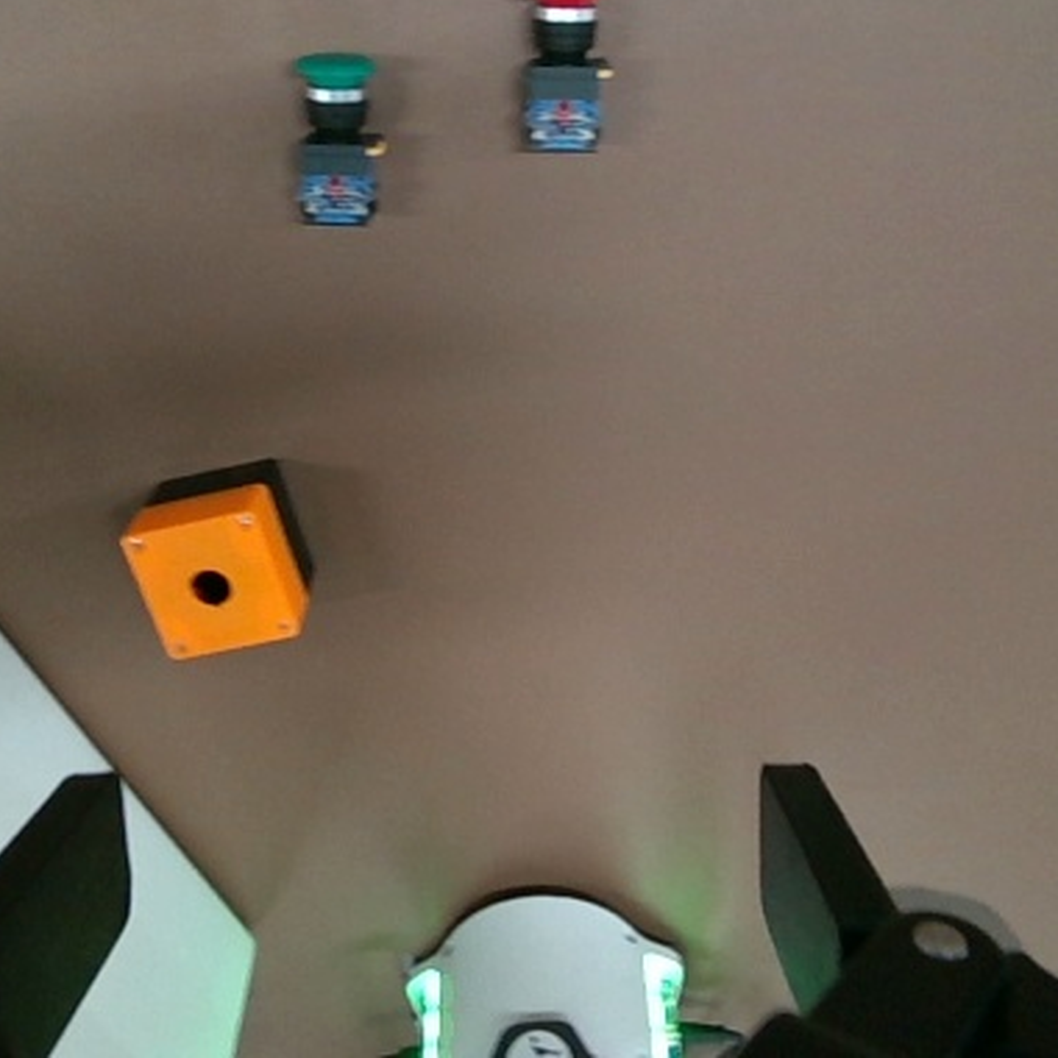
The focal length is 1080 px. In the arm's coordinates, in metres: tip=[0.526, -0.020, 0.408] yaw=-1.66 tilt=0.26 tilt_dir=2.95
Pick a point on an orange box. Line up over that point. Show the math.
Orange box: at (215, 544)
Spot straight below the gripper: (507, 210)
Error right in the picture ≈ -0.152 m
Error up in the picture ≈ -0.158 m
Picture right, in the arm's axes = (cos(yaw), sin(yaw)) = (cos(-1.66), sin(-1.66)) = (-0.089, -0.996)
Picture up, in the arm's axes = (-sin(yaw), cos(yaw)) = (0.996, -0.089)
Move = error right · picture right + error up · picture up = -0.152 · (-0.089, -0.996) + (-0.158) · (0.996, -0.089) = (-0.144, 0.165) m
Target = tip + move = (0.526, -0.020) + (-0.144, 0.165) = (0.382, 0.145) m
Length of the move = √((-0.144)² + 0.165²) = 0.219 m
Lined up to begin with (within 0.02 m)? 0.219 ≥ 0.02, so no
